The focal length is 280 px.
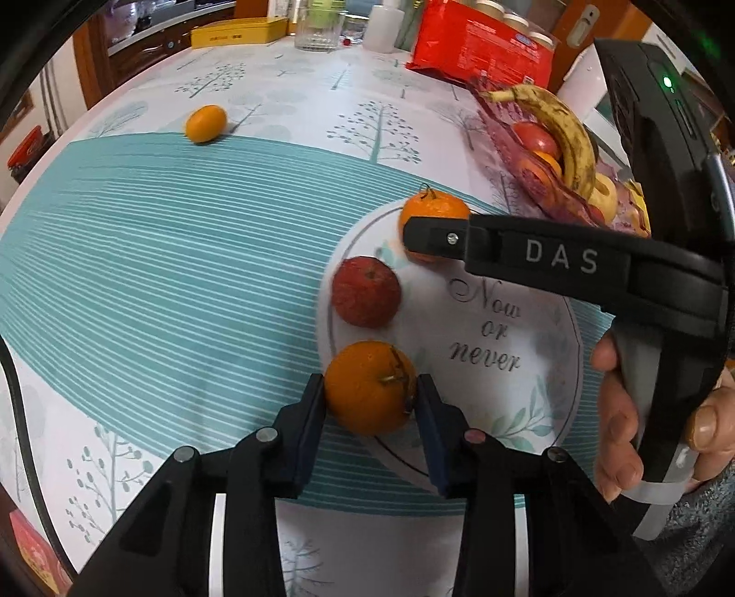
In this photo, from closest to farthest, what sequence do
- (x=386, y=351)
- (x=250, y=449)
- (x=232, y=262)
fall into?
(x=250, y=449), (x=386, y=351), (x=232, y=262)

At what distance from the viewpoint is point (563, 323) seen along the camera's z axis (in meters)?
0.185

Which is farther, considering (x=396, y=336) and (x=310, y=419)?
(x=396, y=336)

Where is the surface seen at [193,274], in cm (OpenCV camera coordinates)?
(-9.6, -2.0, 13.5)

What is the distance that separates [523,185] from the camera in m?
0.212

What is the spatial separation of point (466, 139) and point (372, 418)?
1.003 ft

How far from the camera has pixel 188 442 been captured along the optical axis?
0.103 meters

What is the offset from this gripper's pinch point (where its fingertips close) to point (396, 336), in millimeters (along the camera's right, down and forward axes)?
(16, -21, 17)

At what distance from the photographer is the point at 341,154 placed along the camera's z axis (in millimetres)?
198

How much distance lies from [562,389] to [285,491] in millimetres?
190

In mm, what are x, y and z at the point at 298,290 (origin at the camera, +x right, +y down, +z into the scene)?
(-35, -11, 146)

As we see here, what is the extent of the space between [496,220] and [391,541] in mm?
144

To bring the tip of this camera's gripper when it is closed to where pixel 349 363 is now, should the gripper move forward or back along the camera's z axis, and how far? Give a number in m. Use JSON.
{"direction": "back", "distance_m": 0.027}

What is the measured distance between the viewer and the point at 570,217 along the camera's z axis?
17.4 cm

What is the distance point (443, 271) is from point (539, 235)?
113 mm

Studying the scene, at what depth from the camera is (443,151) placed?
235 mm

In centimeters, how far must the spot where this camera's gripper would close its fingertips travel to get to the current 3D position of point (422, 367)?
3.4

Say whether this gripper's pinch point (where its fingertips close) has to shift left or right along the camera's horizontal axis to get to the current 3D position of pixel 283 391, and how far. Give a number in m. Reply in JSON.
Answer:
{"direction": "left", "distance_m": 0.038}

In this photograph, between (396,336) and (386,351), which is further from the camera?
(396,336)

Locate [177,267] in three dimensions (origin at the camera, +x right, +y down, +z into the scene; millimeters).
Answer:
(-108, -25, 134)

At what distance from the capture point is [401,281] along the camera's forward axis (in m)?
0.163

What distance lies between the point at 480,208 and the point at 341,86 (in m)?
0.226

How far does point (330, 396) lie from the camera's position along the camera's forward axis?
104 millimetres

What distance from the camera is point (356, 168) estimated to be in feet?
0.639

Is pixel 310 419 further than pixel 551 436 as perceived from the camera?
No

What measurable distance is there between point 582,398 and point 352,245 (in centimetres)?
20.4

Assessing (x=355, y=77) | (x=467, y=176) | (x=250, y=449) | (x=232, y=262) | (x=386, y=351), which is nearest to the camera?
(x=250, y=449)
